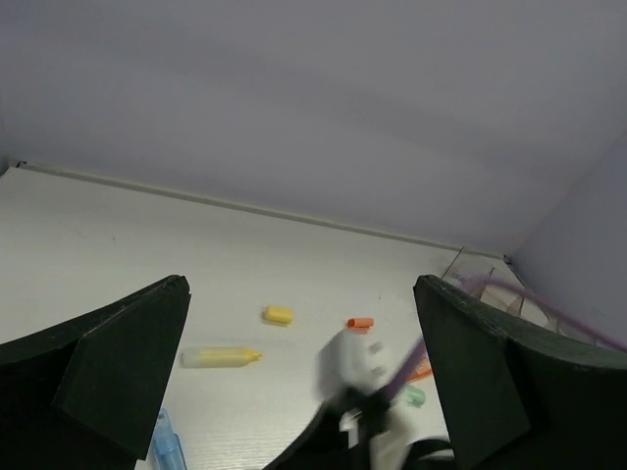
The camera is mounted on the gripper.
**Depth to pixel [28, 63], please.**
580 mm

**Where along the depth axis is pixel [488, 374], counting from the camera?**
88 mm

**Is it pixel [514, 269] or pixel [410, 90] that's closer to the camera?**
pixel [410, 90]

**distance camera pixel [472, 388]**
97 mm

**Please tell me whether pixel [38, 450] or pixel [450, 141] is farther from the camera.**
pixel [450, 141]

